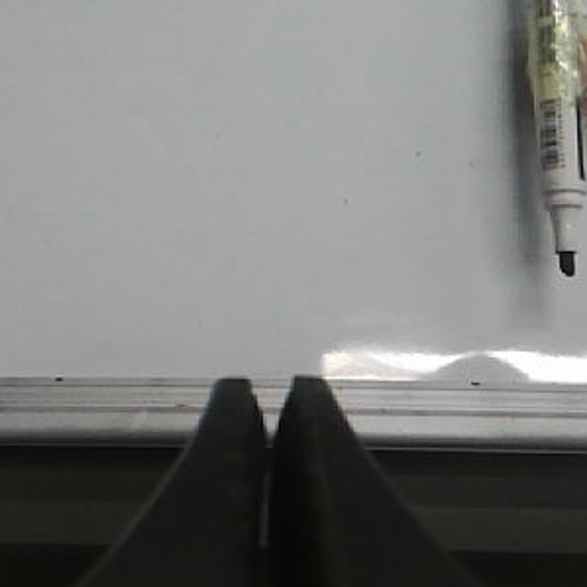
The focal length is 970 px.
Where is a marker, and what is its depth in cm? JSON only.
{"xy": [554, 69], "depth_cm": 32.0}
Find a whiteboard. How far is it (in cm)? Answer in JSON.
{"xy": [75, 55], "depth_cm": 34.8}
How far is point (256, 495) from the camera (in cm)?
8.9
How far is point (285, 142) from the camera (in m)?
0.340
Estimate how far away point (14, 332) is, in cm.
32.4
